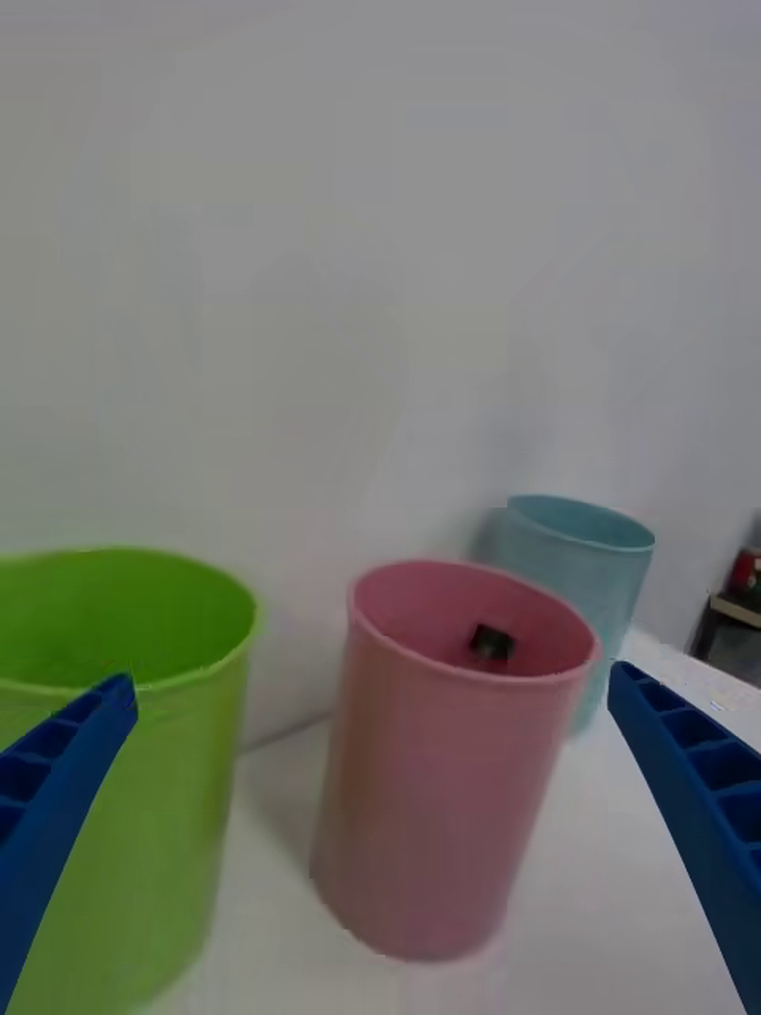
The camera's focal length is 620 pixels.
In three-dimensional space, how far apart are the lime green bin at pixel column 141, row 885 and the light blue bin at pixel column 603, row 565? A rough figure will do. -> Approx. 463 millimetres.
What's the physical length of the pink bin at pixel column 435, row 781? A rough figure will do. -> Approx. 271 millimetres.
Determine whether the pink bin at pixel column 435, row 781 is narrower than 200 millimetres. -> Yes.
Which of the two, the pink bin at pixel column 435, row 781 or the light blue bin at pixel column 603, row 565, is further from the camera? -> The light blue bin.
